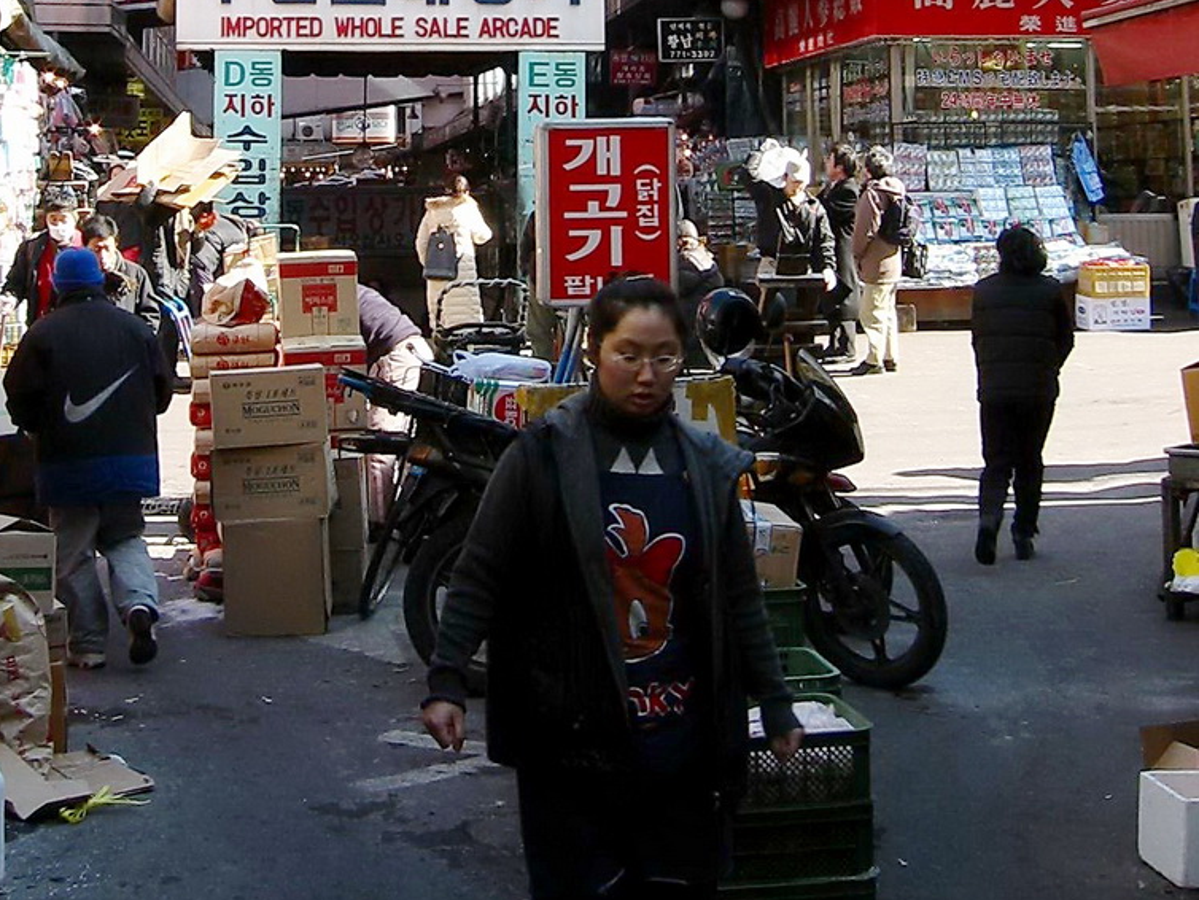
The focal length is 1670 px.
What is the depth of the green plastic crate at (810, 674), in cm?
473.8
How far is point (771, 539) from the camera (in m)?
5.609
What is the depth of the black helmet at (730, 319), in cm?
564.8
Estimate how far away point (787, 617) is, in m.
5.406
